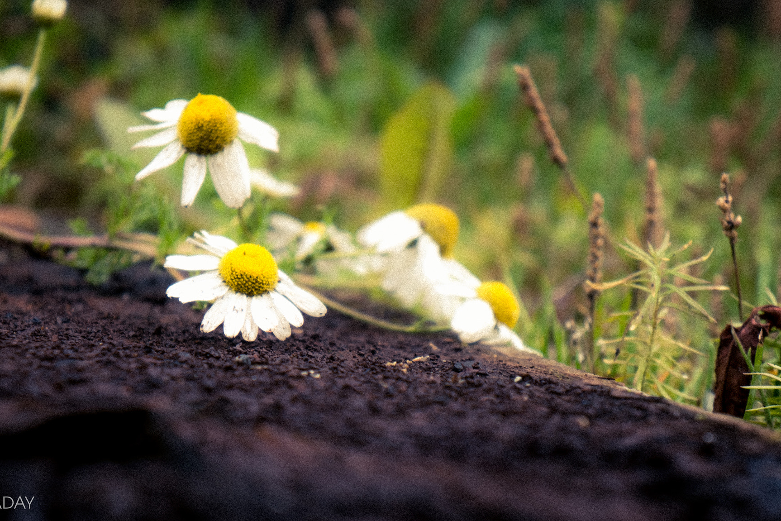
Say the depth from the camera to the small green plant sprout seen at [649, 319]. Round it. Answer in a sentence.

The distance from the camera to the small green plant sprout seen at [649, 319] comes out to 14 centimeters.

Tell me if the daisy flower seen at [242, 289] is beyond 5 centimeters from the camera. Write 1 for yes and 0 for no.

1

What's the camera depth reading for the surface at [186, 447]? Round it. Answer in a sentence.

The range from the camera to the surface at [186, 447] is 9 centimeters.

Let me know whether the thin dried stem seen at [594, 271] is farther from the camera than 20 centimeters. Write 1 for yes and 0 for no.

0

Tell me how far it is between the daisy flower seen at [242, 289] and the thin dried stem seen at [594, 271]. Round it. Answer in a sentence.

distance from the daisy flower seen at [242, 289] to the thin dried stem seen at [594, 271] is roughly 8 centimeters

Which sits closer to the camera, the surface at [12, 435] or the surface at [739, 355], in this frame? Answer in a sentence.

When the surface at [12, 435] and the surface at [739, 355] are compared by distance to the camera, the closer is the surface at [12, 435].

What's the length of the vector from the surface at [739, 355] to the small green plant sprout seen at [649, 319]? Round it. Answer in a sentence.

The distance separating the surface at [739, 355] and the small green plant sprout seen at [649, 319] is roughly 2 centimeters.

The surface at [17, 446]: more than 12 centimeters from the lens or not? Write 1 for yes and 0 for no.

0

